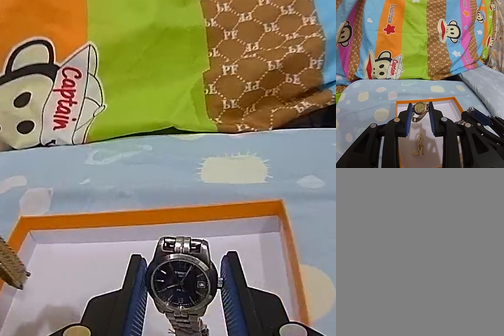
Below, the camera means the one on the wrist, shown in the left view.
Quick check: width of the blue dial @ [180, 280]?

1.9 centimetres

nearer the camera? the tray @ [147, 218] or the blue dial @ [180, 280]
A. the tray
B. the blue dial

B

